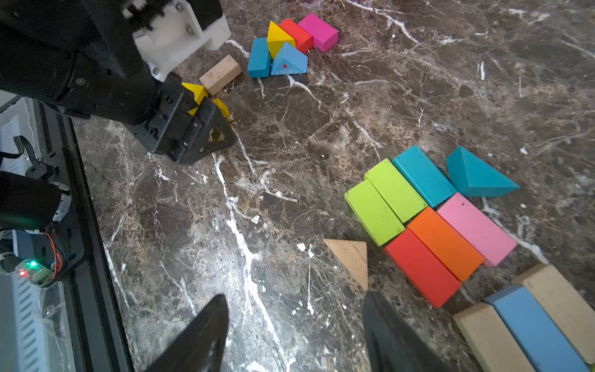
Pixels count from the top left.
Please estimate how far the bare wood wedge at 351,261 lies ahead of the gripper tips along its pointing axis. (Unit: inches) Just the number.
3.1
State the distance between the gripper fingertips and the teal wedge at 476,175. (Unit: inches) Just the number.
7.9
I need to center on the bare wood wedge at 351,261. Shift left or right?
right
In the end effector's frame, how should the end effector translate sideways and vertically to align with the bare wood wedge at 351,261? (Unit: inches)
1.9 right, 2.2 down
